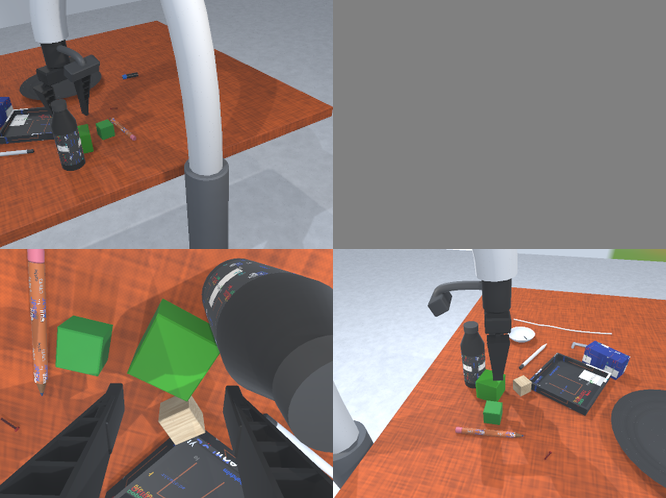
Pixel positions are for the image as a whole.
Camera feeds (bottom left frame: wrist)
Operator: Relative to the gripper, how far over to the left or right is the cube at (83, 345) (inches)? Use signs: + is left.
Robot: +2.6
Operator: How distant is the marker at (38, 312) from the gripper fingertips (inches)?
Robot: 5.1
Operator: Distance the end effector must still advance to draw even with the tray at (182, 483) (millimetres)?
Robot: 68
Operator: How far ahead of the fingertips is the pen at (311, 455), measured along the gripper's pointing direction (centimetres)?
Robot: 6.1
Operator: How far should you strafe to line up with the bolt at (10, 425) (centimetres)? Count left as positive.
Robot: +16.5
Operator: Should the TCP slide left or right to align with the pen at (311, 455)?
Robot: right
